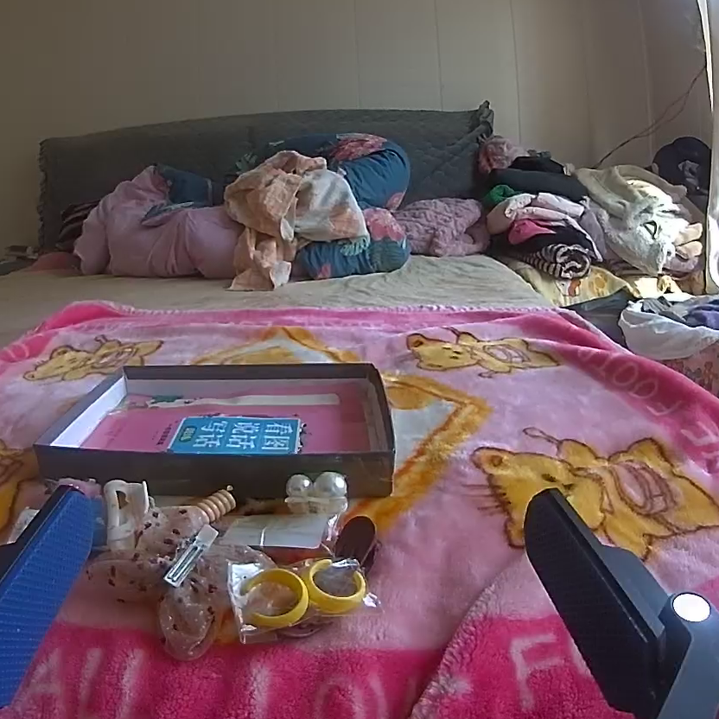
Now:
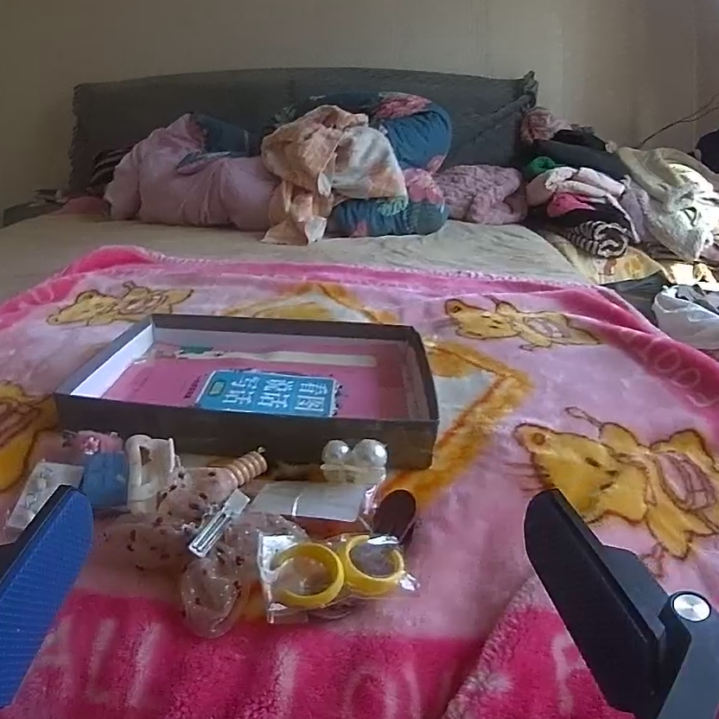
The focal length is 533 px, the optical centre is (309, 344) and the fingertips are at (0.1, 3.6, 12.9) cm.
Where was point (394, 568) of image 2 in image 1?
[356, 588]
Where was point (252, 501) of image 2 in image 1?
[222, 535]
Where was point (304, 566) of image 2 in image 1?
[271, 590]
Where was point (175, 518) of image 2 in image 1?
[151, 553]
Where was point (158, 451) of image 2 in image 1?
[134, 494]
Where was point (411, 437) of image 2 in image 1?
[369, 467]
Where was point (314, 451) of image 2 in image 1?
[279, 486]
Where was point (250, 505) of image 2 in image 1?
[219, 538]
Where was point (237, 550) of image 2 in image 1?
[209, 579]
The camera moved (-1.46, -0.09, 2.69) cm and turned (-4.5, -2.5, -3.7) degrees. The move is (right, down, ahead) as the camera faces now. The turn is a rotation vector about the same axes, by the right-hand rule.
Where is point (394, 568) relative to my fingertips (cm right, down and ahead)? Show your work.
In image 1: (356, 588)
Lens distortion: too large to triangulate
Depth by eye ≈ 27.2 cm
Right of the camera ≈ 4.7 cm
Down from the camera ≈ 12.3 cm
Offset = (right, down, depth) - fingertips = (4.7, 12.3, 27.2) - (0.1, 3.6, 12.9) = (4.6, 8.7, 14.3) cm
If I closed now, would that point be between the fingertips? no
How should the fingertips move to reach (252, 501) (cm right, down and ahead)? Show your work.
In image 1: (222, 535)
Lens distortion: too large to triangulate
Depth by eye ≈ 33.2 cm
Right of the camera ≈ -3.6 cm
Down from the camera ≈ 10.2 cm
Offset = (right, down, depth) - fingertips = (-3.6, 10.2, 33.2) - (0.1, 3.6, 12.9) = (-3.7, 6.6, 20.3) cm
If I closed now, would that point be between the fingertips? no
